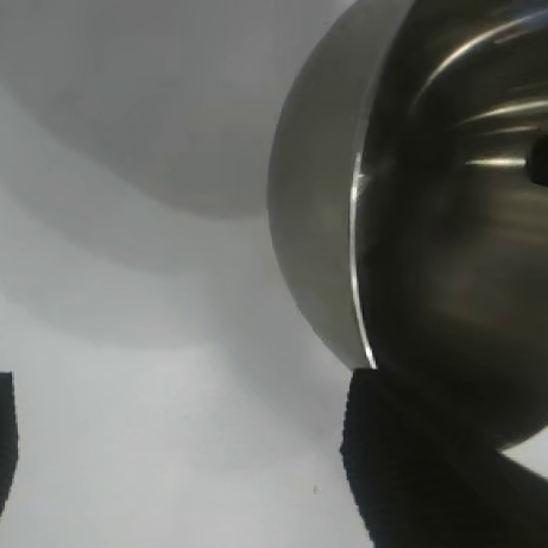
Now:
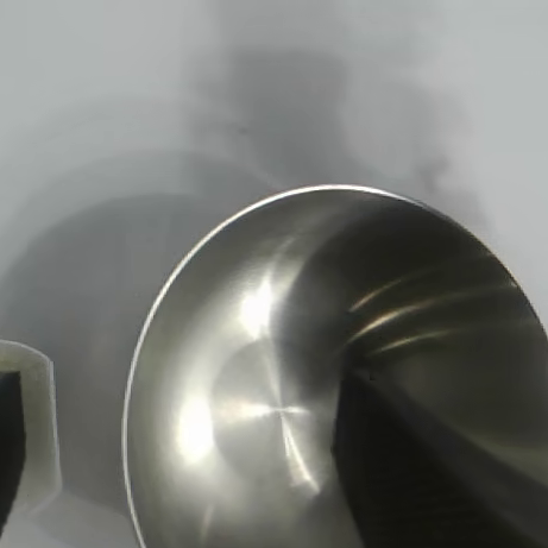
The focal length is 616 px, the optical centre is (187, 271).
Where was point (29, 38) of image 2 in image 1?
out of view
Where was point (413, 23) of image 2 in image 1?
out of view
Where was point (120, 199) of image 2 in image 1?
out of view
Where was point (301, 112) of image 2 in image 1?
out of view
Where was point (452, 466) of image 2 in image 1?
on the gripper
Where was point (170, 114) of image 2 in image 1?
out of view
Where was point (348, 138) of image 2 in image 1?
out of view
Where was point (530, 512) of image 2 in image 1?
on the gripper
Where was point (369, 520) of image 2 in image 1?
on the gripper
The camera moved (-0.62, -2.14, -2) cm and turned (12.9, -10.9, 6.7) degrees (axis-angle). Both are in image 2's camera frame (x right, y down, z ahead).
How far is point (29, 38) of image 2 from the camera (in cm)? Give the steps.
Match in image 1: out of view, so can't triangulate
Depth ~ 34.1 cm
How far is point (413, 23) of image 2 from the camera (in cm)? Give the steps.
Match in image 1: out of view, so can't triangulate
Depth ~ 42.2 cm
